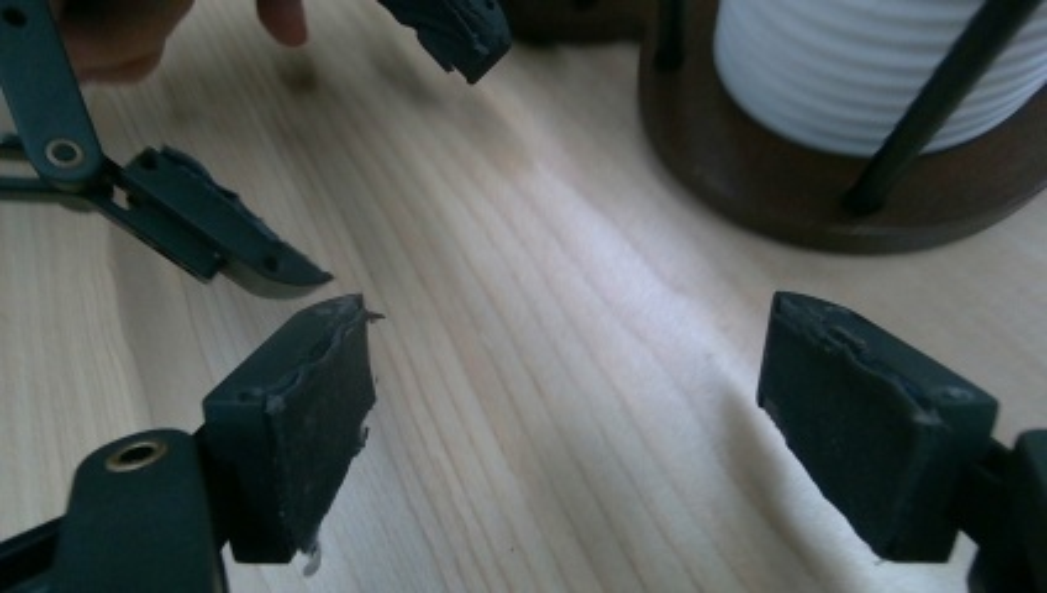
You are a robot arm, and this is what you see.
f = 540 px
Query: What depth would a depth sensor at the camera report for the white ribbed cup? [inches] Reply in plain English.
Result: The camera sees the white ribbed cup at a depth of 4.5 inches.
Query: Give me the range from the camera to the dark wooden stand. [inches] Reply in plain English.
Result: The depth at the dark wooden stand is 5.1 inches.
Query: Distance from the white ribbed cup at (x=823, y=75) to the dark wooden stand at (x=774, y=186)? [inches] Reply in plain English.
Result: A string stretched from the dark wooden stand at (x=774, y=186) to the white ribbed cup at (x=823, y=75) would measure 1.0 inches.
